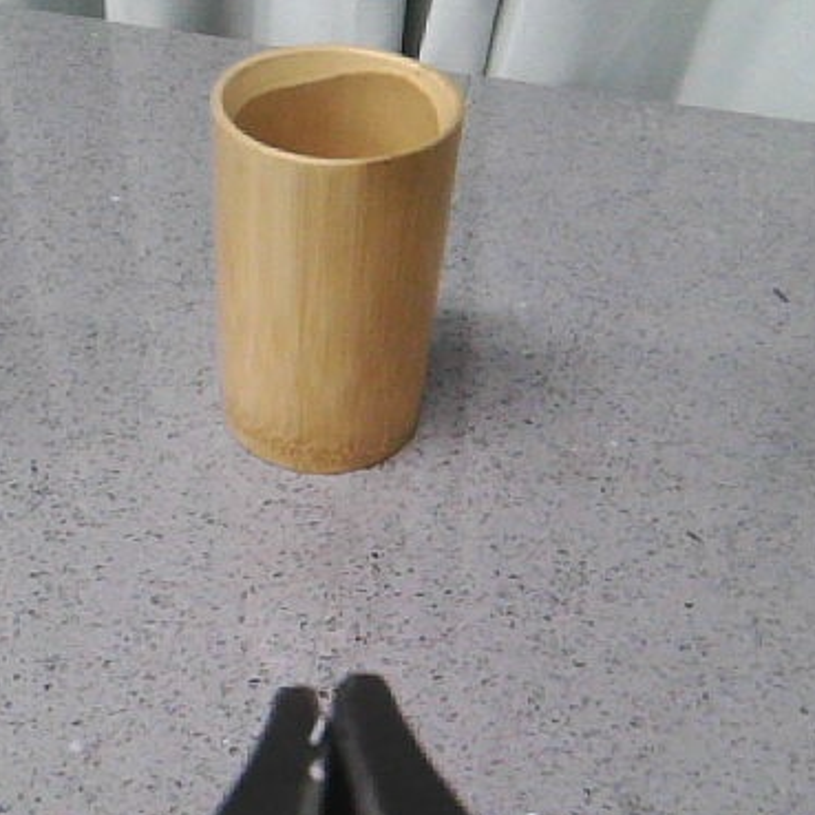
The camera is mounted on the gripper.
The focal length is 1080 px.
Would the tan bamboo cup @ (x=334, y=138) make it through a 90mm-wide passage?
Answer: yes
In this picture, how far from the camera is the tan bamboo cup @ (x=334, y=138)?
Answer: around 387mm
